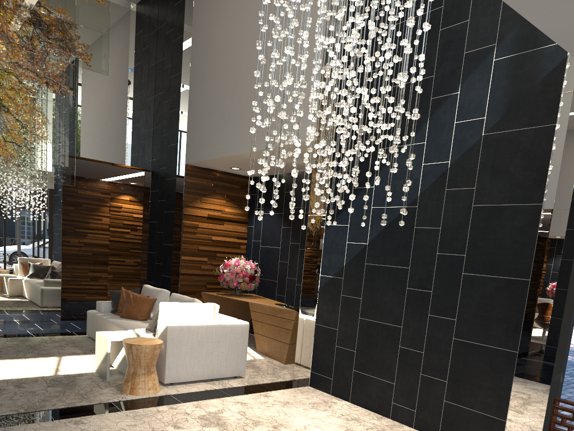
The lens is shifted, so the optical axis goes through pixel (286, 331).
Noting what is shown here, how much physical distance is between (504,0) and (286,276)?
581cm

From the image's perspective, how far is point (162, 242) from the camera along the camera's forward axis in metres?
8.65

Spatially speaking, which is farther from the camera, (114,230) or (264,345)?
(114,230)

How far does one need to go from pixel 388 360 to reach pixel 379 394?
1.23 ft

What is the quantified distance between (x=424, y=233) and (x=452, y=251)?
1.12ft

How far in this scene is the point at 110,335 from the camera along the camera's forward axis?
5.26 meters

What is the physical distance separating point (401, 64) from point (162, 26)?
5.77m

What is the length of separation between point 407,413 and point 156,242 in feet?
19.9

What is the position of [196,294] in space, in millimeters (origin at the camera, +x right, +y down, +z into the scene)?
(-1580, -652, 8438)

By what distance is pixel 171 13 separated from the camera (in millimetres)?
8102

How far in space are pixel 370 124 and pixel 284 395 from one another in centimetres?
280

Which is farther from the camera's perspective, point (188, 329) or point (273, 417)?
point (188, 329)

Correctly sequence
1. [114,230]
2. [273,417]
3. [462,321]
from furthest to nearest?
1. [114,230]
2. [273,417]
3. [462,321]

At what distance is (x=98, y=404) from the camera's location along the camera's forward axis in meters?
4.43

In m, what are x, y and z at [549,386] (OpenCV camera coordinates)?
(1.93, 0.40, 3.56)

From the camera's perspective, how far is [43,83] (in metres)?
6.85

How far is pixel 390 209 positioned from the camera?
4.65m

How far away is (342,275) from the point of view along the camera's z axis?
5.18m

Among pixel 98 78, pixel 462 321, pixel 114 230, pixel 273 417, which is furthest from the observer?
pixel 114 230

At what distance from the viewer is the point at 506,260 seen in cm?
378

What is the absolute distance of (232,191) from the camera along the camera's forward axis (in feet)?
28.0

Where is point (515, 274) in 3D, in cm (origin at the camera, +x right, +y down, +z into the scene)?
(176, -44, 373)

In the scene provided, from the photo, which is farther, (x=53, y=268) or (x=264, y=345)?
(x=53, y=268)
